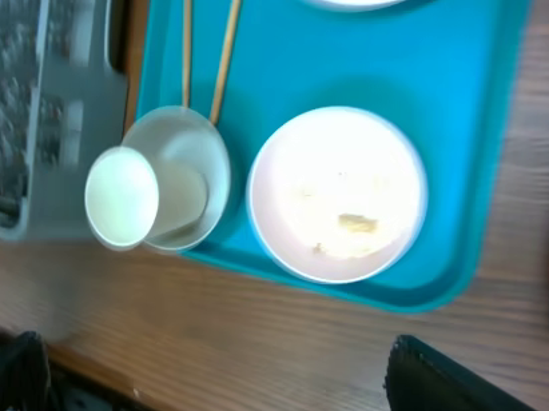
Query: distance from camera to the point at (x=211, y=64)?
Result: Approx. 15.4 inches
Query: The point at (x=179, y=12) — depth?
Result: Approx. 15.8 inches
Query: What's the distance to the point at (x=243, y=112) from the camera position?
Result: Approx. 15.0 inches
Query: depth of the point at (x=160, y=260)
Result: Approx. 16.7 inches
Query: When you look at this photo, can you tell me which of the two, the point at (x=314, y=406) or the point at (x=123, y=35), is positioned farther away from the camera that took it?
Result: The point at (x=123, y=35)
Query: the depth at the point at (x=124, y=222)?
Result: Approx. 12.8 inches
